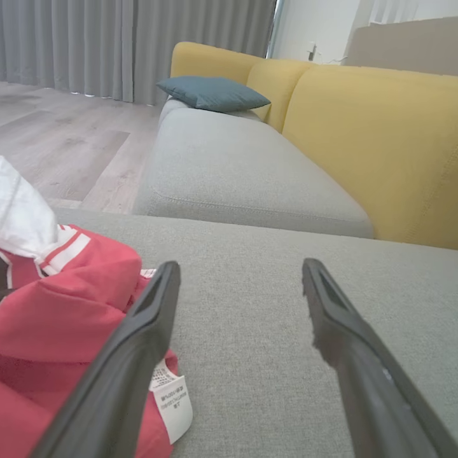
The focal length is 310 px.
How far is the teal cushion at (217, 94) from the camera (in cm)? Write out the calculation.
Actual size ≈ 57.1 cm
Edges: (164, 91), (266, 98)
Size in pixels = sqrt((266 - 164)^2 + (98 - 91)^2) = 102 px
Distance = focal length * actual size / size in pixels = 310 * 57.1 / 102 = 173.5 cm
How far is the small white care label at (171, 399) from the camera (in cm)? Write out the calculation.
Actual size ≈ 2.2 cm
Edges: (157, 406), (188, 393)
Size in pixels = sqrt((188 - 157)^2 + (406 - 393)^2) = 34 px
Distance = focal length * actual size / size in pixels = 310 * 2.2 / 34 = 20.1 cm
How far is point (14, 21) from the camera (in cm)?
290.1
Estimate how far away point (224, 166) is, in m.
0.764
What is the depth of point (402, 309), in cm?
35.9
